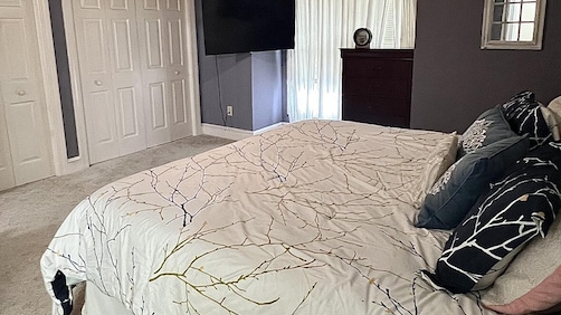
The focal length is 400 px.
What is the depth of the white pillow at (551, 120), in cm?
177.0
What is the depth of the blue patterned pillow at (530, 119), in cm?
183.1
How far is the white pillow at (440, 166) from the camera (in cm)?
183.6
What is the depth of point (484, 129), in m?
1.878
